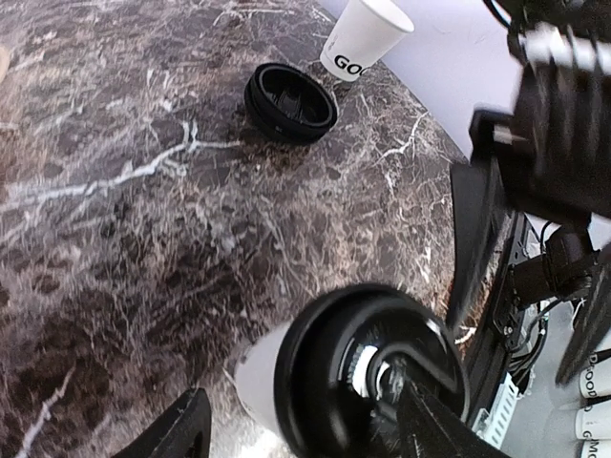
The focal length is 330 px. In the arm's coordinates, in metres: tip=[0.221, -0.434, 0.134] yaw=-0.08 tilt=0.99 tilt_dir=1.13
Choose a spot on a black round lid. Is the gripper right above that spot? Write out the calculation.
Black round lid: at (366, 339)
Spot straight below the gripper: (289, 402)
Gap right in the picture ≈ 0.026 m
Gap up in the picture ≈ 0.022 m
Picture right, in the arm's axes = (cos(yaw), sin(yaw)) = (cos(-0.08), sin(-0.08)) = (0.997, -0.080)
Picture up, in the arm's axes = (-sin(yaw), cos(yaw)) = (0.080, 0.997)
Move = gap right × picture right + gap up × picture up = 0.026 × (0.997, -0.080) + 0.022 × (0.080, 0.997) = (0.028, 0.020) m
Goal = tip + move = (0.221, -0.434) + (0.028, 0.020) = (0.249, -0.414) m
Length of the move = √(0.028² + 0.020²) = 0.034 m
Lined up (within 0.02 m)? 0.034 ≥ 0.02, so no
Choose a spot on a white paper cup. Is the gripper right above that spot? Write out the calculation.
White paper cup: at (372, 26)
Spot straight below the gripper: (289, 402)
Gap right in the picture ≈ 0.108 m
Gap up in the picture ≈ 0.357 m
Picture right, in the arm's axes = (cos(yaw), sin(yaw)) = (cos(-0.08), sin(-0.08)) = (0.997, -0.080)
Picture up, in the arm's axes = (-sin(yaw), cos(yaw)) = (0.080, 0.997)
Move = gap right × picture right + gap up × picture up = 0.108 × (0.997, -0.080) + 0.357 × (0.080, 0.997) = (0.136, 0.347) m
Goal = tip + move = (0.221, -0.434) + (0.136, 0.347) = (0.357, -0.087) m
Length of the move = √(0.136² + 0.347²) = 0.373 m
Lined up (within 0.02 m)? 0.373 ≥ 0.02, so no
